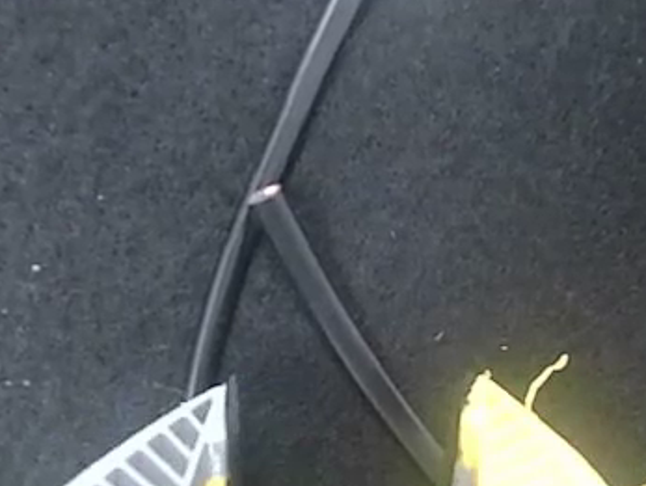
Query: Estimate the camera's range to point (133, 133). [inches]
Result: 5.0 in or so.
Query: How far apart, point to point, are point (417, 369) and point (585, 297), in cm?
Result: Looks like 3.1 cm.
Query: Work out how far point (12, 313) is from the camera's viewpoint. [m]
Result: 0.125 m.
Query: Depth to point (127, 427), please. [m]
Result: Maybe 0.128 m.
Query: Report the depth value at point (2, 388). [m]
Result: Looks like 0.125 m.
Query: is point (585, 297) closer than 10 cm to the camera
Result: nope
